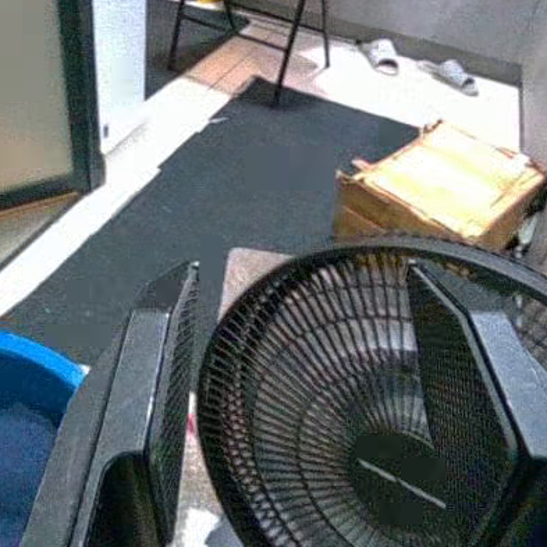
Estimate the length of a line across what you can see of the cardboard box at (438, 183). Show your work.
True span ≈ 41.9 cm
Edges: (337, 176), (542, 191)
Span in pixels = √((542 - 337)² + (191 - 176)²) = 206 px
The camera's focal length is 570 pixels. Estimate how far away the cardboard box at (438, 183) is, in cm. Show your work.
Depth = focal length × true span / span in pixels = 570 × 41.9 / 206 = 115.9 cm
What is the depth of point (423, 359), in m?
0.106
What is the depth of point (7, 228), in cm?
118.2
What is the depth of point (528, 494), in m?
0.068
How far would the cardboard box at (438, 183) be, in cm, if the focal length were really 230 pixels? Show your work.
Depth = focal length × true span / span in pixels = 230 × 41.9 / 206 = 46.8 cm
